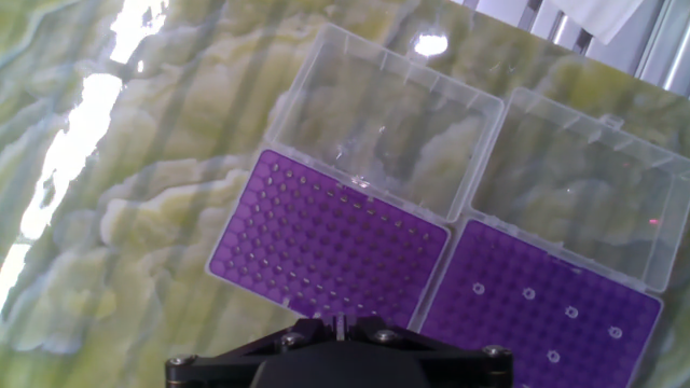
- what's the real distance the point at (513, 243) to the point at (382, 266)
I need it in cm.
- Estimated: 7.5 cm.
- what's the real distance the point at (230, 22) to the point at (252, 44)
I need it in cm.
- Estimated: 2.1 cm.
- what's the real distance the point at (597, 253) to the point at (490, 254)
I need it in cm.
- Estimated: 9.2 cm.
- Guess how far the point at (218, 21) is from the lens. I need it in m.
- 0.327 m, roughly.
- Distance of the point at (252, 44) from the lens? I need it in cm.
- Close to 32.6 cm.
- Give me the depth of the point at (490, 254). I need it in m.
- Close to 0.275 m.
